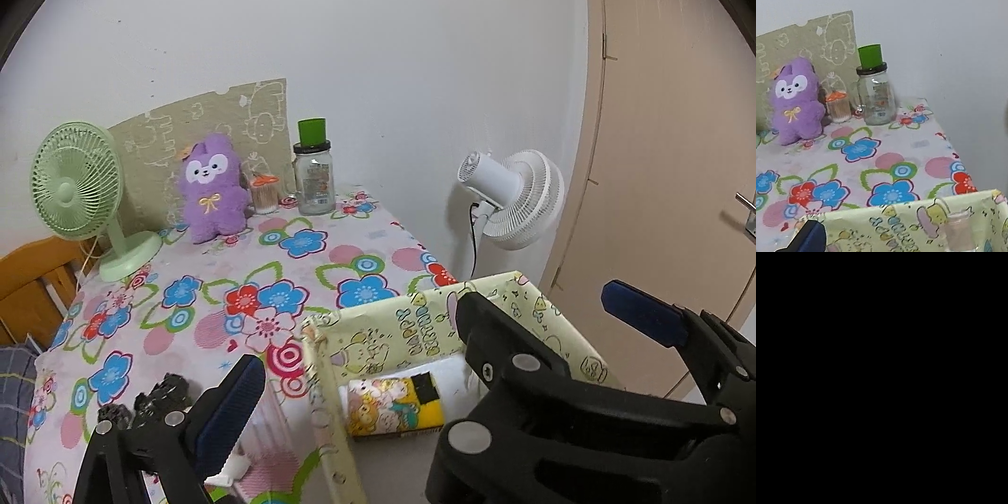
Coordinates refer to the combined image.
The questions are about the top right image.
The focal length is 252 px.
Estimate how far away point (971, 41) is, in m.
0.664
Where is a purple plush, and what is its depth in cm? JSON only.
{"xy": [796, 108], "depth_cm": 54.8}
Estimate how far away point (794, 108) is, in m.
0.547
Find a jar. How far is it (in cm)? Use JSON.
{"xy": [876, 100], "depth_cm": 55.9}
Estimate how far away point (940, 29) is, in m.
0.634
